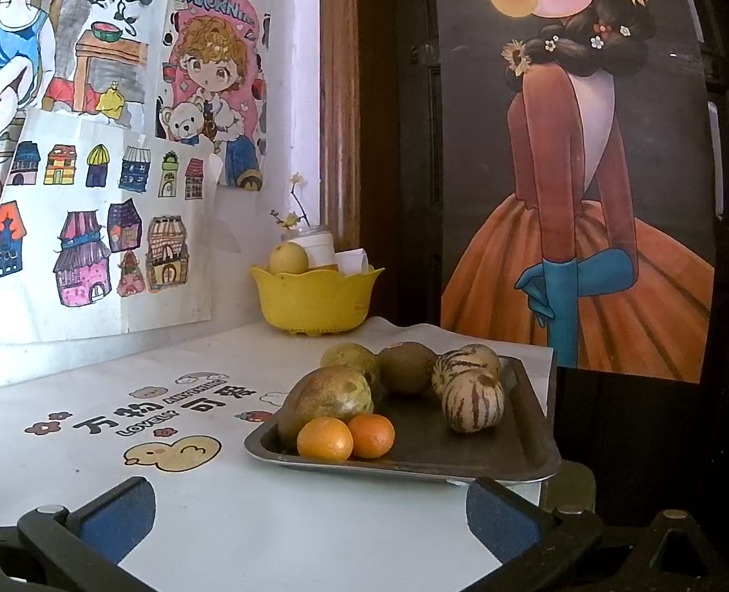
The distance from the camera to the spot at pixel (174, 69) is 59.5 centimeters.
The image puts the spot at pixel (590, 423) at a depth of 91.5 centimeters.
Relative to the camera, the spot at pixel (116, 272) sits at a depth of 52.2 centimeters.
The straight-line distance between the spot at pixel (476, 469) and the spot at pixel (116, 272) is 46.0 centimeters.
